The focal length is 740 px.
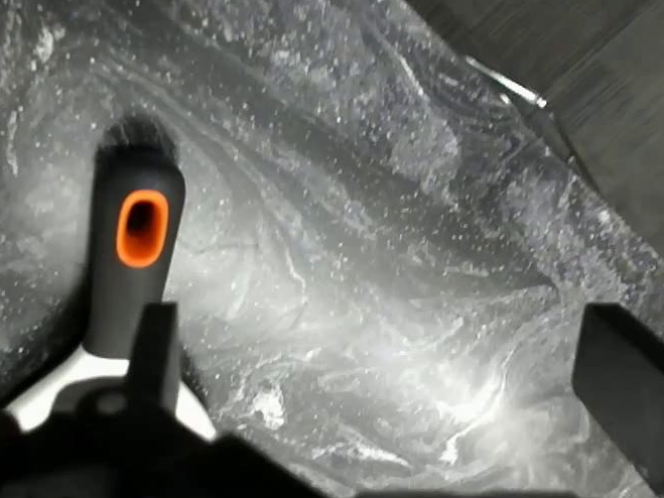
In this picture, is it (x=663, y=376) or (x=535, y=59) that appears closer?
(x=663, y=376)

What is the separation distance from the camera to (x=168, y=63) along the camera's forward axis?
0.299 metres

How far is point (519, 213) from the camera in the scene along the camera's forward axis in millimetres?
423

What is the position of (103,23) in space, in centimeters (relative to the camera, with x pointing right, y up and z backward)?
(-8.9, 8.8, -27.9)

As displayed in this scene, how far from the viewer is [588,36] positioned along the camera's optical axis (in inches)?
61.36

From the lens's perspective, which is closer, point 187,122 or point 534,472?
point 187,122

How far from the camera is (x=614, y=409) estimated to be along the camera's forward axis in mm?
153

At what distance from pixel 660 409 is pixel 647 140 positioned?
5.720 feet

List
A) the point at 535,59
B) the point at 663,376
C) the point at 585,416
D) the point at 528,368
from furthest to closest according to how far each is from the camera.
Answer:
1. the point at 535,59
2. the point at 585,416
3. the point at 528,368
4. the point at 663,376

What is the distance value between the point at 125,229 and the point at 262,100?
0.083 m

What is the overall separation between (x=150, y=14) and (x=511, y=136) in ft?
0.630

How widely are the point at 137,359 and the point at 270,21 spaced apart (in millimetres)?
209

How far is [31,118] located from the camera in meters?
0.293

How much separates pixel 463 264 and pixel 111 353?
0.673 ft

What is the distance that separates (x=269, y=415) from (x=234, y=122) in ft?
0.725

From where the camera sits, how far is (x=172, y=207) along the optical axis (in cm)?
32.0

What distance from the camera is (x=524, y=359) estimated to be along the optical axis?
518mm

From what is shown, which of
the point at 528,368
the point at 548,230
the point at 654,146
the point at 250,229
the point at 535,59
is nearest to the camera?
the point at 250,229

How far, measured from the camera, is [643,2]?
1521 millimetres

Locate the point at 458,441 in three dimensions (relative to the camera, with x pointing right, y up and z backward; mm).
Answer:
(92, -142, -565)

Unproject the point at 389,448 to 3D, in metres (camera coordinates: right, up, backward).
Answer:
(0.040, -0.144, -0.543)

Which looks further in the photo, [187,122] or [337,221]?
[337,221]

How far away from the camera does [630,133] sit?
5.625 ft
